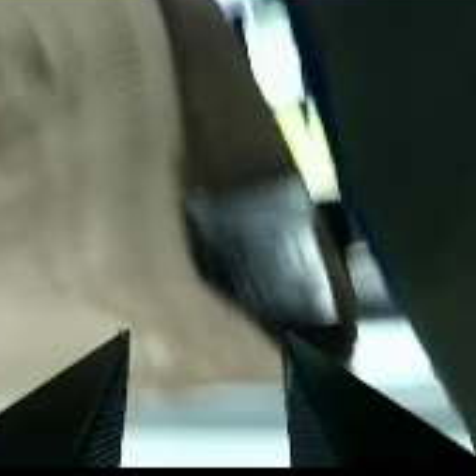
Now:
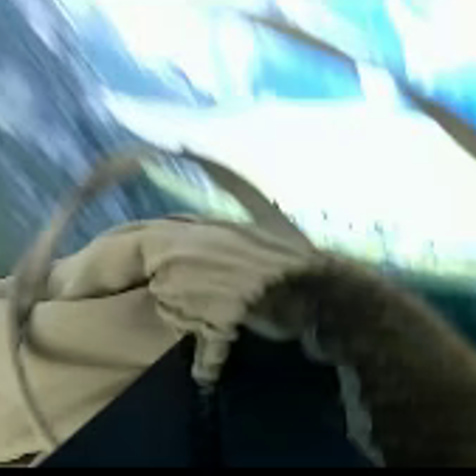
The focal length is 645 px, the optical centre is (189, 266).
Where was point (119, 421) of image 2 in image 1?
on the gripper
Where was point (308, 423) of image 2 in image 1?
on the gripper
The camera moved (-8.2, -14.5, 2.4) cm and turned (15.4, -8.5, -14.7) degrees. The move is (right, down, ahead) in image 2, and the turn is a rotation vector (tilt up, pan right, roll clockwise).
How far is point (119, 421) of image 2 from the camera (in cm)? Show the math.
Same point in image 1: it moves with the camera, so can't triangulate
Depth by eye ~ 11.4 cm
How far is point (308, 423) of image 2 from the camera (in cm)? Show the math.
Same point in image 1: it moves with the camera, so can't triangulate
Depth by eye ~ 11.5 cm
